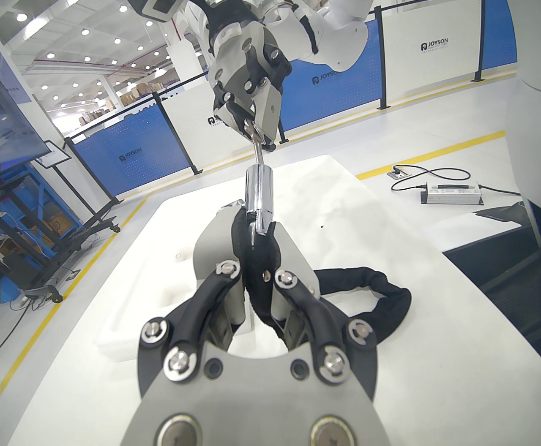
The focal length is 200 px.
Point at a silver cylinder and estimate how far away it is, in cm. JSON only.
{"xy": [258, 174], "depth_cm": 13.4}
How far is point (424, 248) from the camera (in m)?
0.276
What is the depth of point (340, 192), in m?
0.450
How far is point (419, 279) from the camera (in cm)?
24.2
